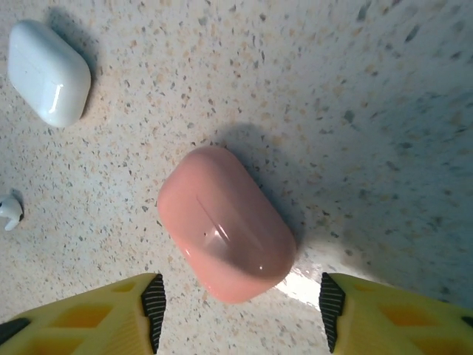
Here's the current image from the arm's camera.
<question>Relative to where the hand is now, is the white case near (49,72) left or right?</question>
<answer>Left</answer>
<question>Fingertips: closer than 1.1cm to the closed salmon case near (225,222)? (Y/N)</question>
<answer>N</answer>
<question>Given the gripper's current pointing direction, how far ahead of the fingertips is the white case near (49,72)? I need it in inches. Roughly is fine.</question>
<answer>3in</answer>
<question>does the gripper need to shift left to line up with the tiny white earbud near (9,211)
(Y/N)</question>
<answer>Y</answer>
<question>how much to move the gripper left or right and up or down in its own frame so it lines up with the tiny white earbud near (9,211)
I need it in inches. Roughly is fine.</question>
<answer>7in left, 2in down</answer>
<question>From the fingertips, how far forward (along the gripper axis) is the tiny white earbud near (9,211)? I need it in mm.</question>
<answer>119mm</answer>
